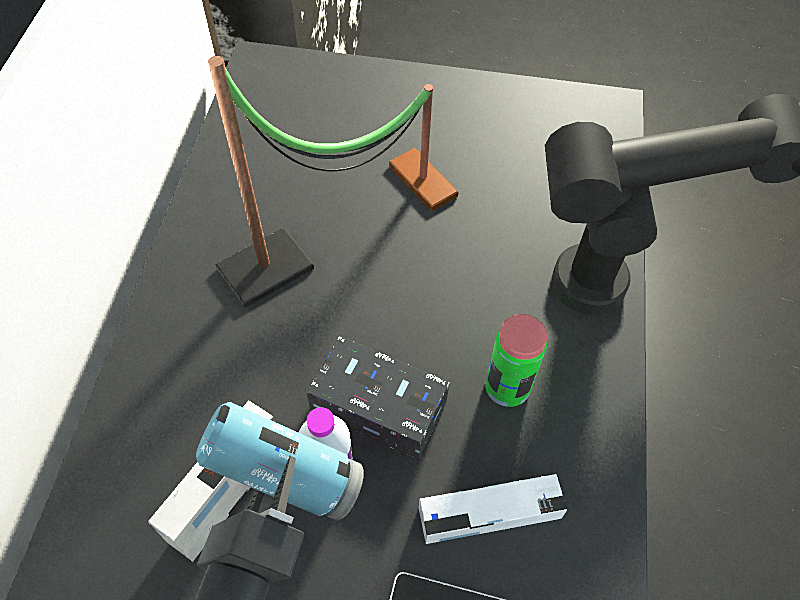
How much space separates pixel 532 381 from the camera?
989 mm

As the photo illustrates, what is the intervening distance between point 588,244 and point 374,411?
0.36m

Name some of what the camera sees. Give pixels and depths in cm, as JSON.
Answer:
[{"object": "box", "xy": [379, 396], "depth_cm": 98.0}]

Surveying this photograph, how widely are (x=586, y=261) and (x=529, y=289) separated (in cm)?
11.1

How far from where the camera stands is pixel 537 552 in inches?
36.93

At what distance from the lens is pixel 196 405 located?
3.394ft

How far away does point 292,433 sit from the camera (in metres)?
0.73

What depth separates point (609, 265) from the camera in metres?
1.05

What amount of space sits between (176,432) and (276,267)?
279 millimetres

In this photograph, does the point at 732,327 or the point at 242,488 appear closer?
the point at 242,488

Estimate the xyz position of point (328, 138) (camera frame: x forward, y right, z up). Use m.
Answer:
(1.296, -0.121, 0.273)

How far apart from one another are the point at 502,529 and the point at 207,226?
634 mm

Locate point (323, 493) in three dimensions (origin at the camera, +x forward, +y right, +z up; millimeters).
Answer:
(722, -72, -183)

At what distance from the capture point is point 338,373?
39.21 inches

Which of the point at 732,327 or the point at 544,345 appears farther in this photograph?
the point at 732,327

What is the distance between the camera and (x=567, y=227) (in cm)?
120.3

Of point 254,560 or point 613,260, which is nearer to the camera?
point 254,560

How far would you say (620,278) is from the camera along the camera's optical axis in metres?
1.11
